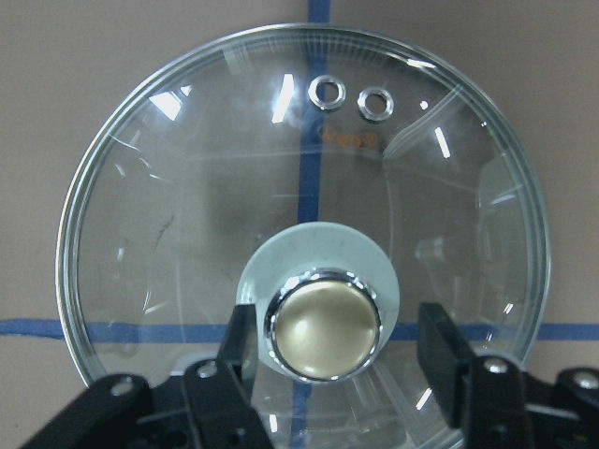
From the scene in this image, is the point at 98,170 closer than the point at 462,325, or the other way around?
the point at 98,170

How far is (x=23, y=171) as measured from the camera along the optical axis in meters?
0.201

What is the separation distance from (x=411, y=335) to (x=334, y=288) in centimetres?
9.7

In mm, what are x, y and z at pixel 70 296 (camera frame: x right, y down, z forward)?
(-115, 36, 213)

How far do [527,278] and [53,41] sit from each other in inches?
10.09

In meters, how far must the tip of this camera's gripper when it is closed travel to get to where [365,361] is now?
0.016

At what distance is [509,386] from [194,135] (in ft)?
0.538

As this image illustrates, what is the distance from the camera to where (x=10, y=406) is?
0.220 metres

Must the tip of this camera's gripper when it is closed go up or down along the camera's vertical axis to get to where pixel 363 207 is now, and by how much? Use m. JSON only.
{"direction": "up", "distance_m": 0.046}

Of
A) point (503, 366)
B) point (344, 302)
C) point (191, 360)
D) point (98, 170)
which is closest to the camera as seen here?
point (503, 366)

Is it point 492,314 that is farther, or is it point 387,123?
point 492,314

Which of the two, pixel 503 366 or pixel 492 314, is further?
pixel 492 314

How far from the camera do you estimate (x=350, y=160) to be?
0.698 ft

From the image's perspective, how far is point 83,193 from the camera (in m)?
0.205

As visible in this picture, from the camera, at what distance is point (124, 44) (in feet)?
0.640

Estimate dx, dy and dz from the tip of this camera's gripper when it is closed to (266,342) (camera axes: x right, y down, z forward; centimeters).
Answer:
(-2.7, 0.6, 0.3)

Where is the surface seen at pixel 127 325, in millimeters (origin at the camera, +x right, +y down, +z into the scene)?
(-89, 51, 218)

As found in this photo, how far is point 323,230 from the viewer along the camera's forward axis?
0.178 meters

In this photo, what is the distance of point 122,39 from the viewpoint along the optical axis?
0.639 feet

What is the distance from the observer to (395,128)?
0.212 metres

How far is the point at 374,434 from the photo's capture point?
0.241 m

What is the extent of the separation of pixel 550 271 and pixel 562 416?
6.05 inches

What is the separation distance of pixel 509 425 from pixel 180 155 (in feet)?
0.566

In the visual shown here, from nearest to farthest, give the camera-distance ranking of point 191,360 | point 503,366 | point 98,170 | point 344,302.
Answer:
point 503,366 → point 344,302 → point 98,170 → point 191,360

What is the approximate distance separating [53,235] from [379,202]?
157 millimetres

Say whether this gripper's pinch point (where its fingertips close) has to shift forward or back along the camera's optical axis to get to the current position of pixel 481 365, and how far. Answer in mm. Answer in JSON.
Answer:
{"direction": "back", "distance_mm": 50}

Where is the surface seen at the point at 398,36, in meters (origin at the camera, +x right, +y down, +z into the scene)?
(0.043, -0.087, 0.204)
